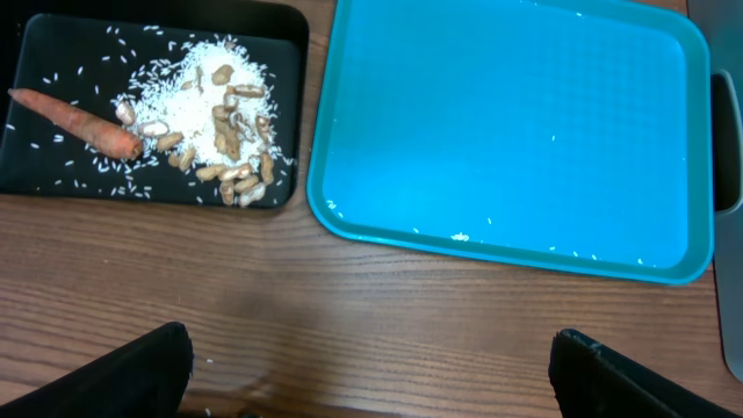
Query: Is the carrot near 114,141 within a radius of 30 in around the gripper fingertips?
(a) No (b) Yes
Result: b
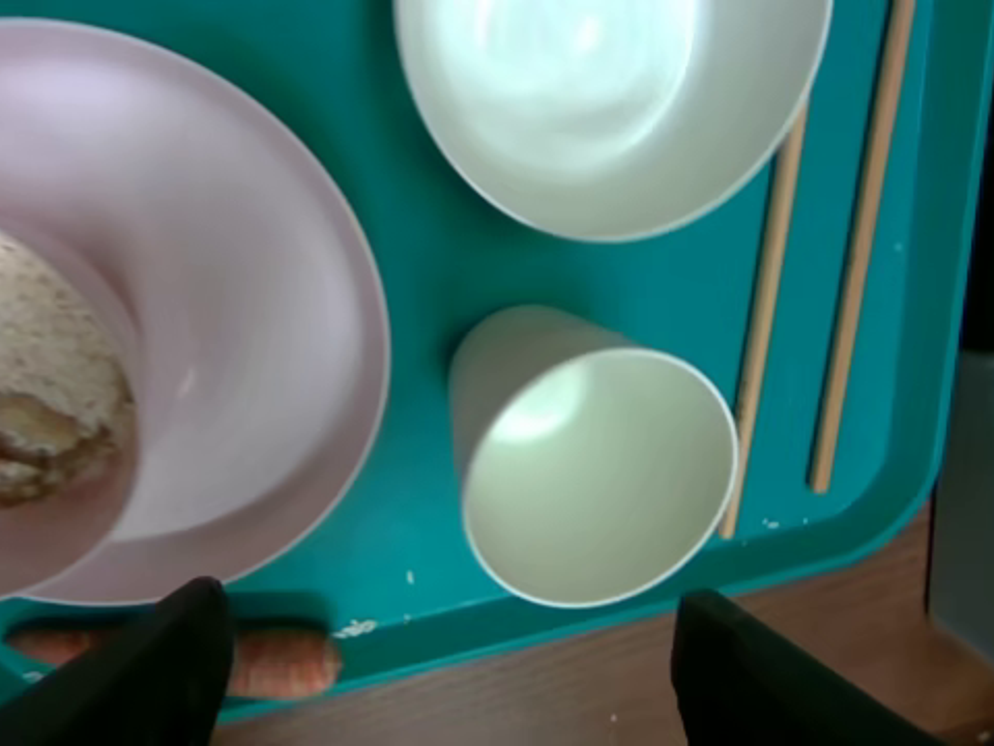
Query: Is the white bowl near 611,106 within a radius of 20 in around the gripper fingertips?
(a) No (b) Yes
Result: b
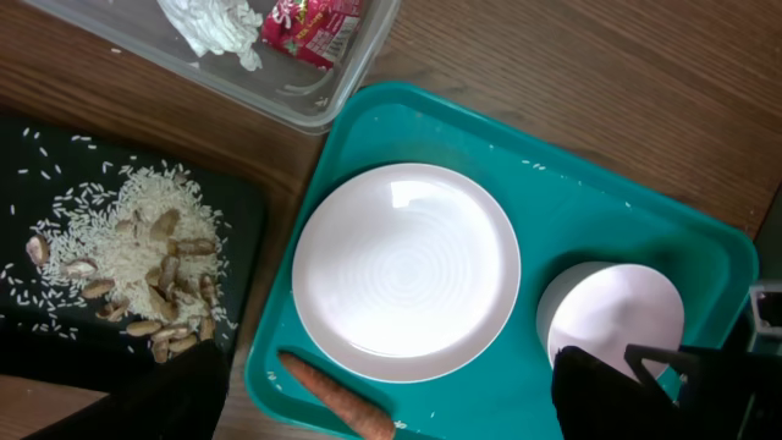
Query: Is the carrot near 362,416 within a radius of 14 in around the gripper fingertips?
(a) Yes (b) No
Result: a
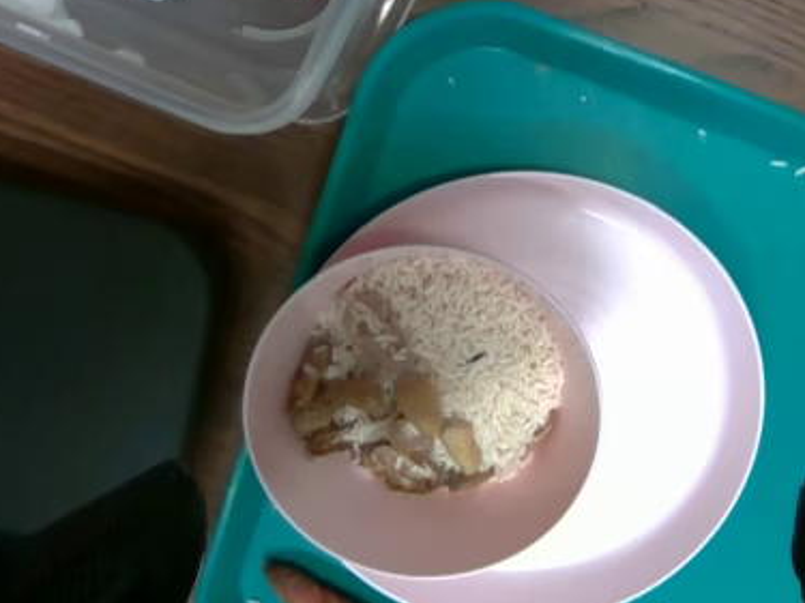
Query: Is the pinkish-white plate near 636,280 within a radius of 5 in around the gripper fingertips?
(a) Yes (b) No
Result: b
